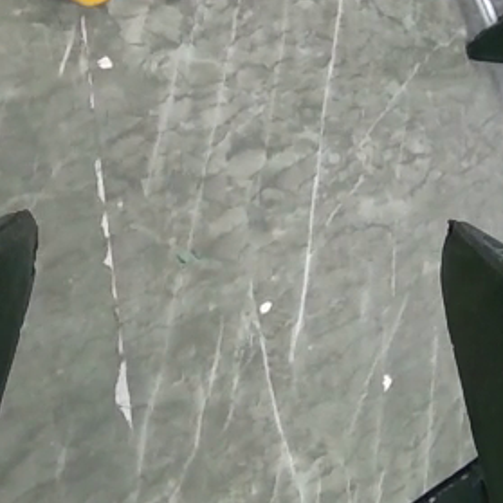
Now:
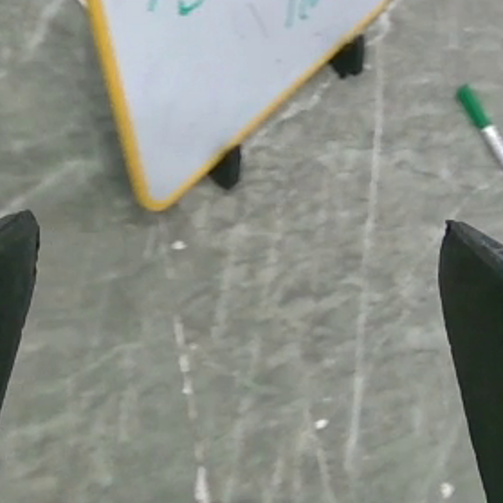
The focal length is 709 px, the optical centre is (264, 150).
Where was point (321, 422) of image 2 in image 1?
[266, 306]
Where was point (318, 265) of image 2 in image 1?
[272, 112]
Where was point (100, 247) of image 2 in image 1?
out of view
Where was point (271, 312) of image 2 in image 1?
[216, 166]
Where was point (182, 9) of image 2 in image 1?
out of view
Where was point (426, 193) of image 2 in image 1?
[389, 42]
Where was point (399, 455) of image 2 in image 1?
[344, 343]
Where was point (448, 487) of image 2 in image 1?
[388, 379]
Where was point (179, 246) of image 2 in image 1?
[105, 63]
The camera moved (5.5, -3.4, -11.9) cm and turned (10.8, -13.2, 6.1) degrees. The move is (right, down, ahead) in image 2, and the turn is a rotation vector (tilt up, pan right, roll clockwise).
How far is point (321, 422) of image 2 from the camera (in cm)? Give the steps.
Match in image 1: (266, 306)
Lens distortion: small
With the camera's turn undone = (266, 306) rotated by (-10.8, 13.2, -6.1) degrees = (464, 451)
Disparity in x = 464 - 321 = 143 px
Pixels from centre = 464 - 264 = 200 px
Depth = (focal length * move right - pixels from centre * move ahead) / disparity = (709 * 5.5 - 200 * (-11.9)) / 143 = (3899.5 - (-2380)) / 143 = 6279.5 / 143 = 43.9 cm
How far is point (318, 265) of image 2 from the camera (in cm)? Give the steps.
Match in image 1: (272, 112)
Lens distortion: small
With the camera's turn undone = (272, 112) rotated by (-10.8, 13.2, -6.1) degrees = (443, 238)
Disparity in x = 443 - 318 = 125 px
Pixels from centre = 443 - 264 = 179 px
Depth = (focal length * move right - pixels from centre * move ahead) / disparity = (709 * 5.5 - 179 * (-11.9)) / 125 = (3899.5 - (-2130.1)) / 125 = 6029.6 / 125 = 48.2 cm
